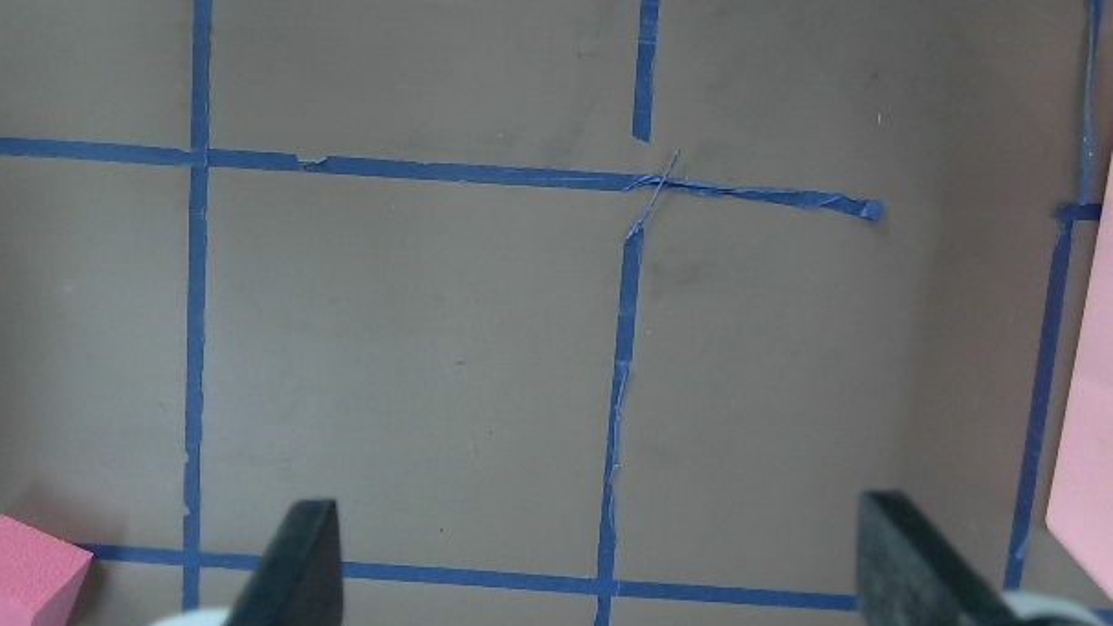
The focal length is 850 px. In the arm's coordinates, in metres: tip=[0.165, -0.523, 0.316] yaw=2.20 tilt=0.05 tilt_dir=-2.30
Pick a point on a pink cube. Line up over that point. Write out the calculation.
Pink cube: at (10, 582)
Spot straight below the gripper: (563, 281)
Offset right in the picture ≈ -0.297 m
Offset up in the picture ≈ -0.148 m
Picture right, in the arm's axes = (cos(yaw), sin(yaw)) = (cos(2.20), sin(2.20)) = (-0.589, 0.808)
Picture up, in the arm's axes = (-sin(yaw), cos(yaw)) = (-0.808, -0.589)
Move = offset right · picture right + offset up · picture up = -0.297 · (-0.589, 0.808) + (-0.148) · (-0.808, -0.589) = (0.295, -0.153) m
Goal = tip + move = (0.165, -0.523) + (0.295, -0.153) = (0.460, -0.676) m
Length of the move = √(0.295² + (-0.153)²) = 0.332 m
Already lined up (within 0.02 m)? 0.332 ≥ 0.02, so no
